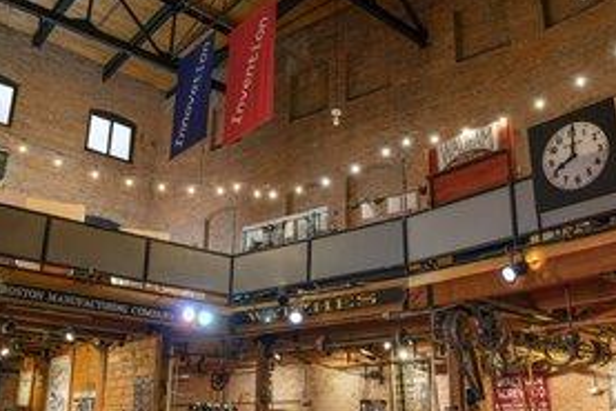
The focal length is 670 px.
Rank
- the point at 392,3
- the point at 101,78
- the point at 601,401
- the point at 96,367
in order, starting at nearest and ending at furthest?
the point at 601,401
the point at 96,367
the point at 392,3
the point at 101,78

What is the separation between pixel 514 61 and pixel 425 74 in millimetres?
2314

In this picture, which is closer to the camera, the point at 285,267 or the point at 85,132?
the point at 285,267

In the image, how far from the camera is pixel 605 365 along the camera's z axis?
11.7m

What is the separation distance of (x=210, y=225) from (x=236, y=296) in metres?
6.52

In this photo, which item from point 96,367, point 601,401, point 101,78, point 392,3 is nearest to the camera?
point 601,401

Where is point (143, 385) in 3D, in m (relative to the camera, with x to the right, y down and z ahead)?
(-3.17, 3.51, 12.99)

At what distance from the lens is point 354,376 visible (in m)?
15.8

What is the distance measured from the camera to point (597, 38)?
1319 centimetres

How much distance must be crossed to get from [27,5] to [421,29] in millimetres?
9219

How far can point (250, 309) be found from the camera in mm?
12723

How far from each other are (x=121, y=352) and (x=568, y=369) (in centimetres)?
891

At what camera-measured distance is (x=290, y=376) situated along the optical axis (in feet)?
55.3

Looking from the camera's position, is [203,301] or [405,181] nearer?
[203,301]

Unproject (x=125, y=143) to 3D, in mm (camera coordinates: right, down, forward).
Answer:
(-5563, -1864, 21176)

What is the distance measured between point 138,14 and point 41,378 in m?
9.89

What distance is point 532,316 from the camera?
10577 mm

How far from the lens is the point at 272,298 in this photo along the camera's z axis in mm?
12492

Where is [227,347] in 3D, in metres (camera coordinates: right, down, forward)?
(-1.64, 2.95, 13.81)

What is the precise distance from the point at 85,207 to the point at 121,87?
434 centimetres

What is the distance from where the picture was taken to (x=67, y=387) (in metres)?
15.5

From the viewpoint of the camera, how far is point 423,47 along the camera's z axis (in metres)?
16.4

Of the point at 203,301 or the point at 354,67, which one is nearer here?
the point at 203,301
